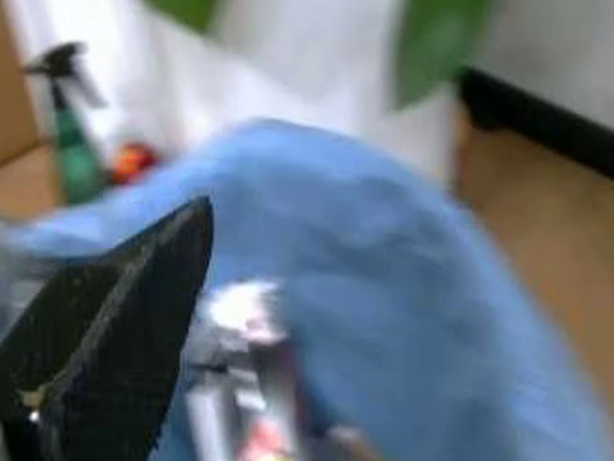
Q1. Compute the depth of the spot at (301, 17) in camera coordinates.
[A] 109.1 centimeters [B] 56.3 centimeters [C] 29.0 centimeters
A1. B

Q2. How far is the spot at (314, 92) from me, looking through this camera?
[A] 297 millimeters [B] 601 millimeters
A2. B

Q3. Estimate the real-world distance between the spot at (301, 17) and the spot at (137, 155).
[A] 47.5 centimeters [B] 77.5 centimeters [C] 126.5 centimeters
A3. A

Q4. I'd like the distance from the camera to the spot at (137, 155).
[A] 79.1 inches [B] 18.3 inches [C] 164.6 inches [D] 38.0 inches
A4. D

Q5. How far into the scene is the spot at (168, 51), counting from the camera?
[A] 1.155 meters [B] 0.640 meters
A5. B

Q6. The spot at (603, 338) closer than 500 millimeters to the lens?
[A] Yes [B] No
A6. B

